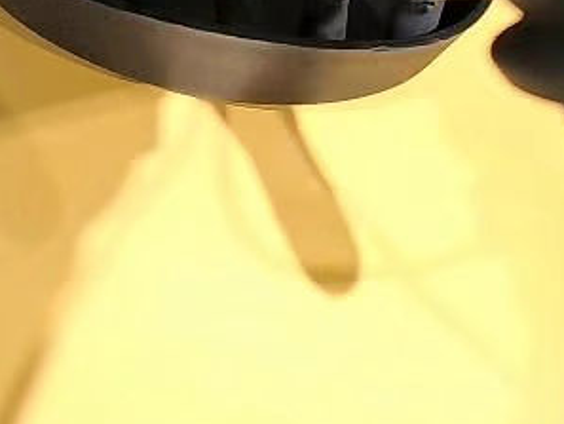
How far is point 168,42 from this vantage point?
13.6cm

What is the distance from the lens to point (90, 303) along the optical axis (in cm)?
16.2

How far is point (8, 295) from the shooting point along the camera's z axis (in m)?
0.157

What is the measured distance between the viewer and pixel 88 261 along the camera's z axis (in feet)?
0.537

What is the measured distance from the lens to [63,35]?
0.481 ft

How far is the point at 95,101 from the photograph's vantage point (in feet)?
0.568

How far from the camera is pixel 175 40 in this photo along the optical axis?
0.443ft

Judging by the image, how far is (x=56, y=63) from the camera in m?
0.172

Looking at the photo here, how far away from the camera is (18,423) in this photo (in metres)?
0.152
